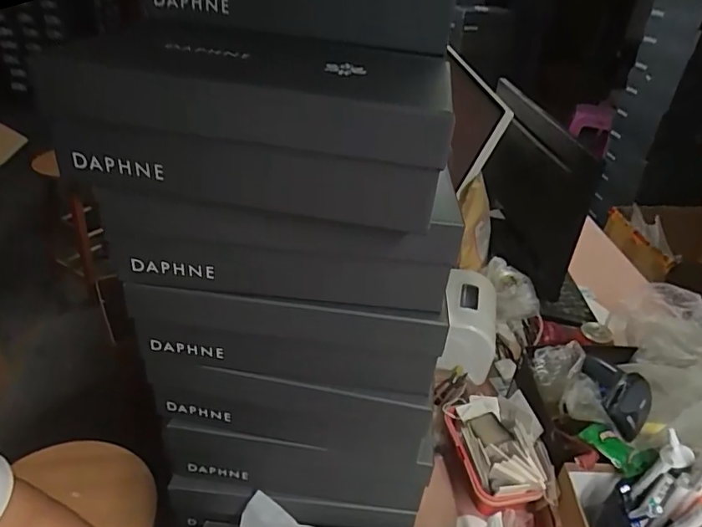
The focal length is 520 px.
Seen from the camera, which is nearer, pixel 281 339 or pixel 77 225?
pixel 281 339

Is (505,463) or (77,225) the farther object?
(77,225)

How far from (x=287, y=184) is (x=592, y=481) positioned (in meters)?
0.593

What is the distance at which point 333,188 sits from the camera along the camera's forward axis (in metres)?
0.383

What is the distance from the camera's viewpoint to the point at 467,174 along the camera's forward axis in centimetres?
97.8

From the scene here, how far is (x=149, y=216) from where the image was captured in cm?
42.5

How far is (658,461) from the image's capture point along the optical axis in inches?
25.78

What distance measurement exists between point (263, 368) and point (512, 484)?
38.8 cm

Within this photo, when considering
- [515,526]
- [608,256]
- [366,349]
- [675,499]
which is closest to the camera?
[366,349]

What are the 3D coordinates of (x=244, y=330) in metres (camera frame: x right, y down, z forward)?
(-0.099, 0.062, 0.485)

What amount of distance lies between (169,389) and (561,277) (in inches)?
32.18

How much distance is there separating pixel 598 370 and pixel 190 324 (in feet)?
1.972

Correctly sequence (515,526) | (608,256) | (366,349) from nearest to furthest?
(366,349) < (515,526) < (608,256)

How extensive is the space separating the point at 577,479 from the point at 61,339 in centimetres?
165.7

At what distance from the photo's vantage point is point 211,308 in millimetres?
478

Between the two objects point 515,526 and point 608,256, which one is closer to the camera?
point 515,526

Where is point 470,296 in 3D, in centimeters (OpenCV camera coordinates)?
(22.0, 6.1, 96.5)

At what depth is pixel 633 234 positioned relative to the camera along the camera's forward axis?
1.939 metres

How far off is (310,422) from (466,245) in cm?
63.3

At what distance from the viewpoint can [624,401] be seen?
0.688 meters

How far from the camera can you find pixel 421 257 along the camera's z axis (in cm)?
43.9

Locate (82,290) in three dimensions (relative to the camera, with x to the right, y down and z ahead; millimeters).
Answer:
(-992, 100, 1932)

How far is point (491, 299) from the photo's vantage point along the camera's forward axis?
38.28 inches
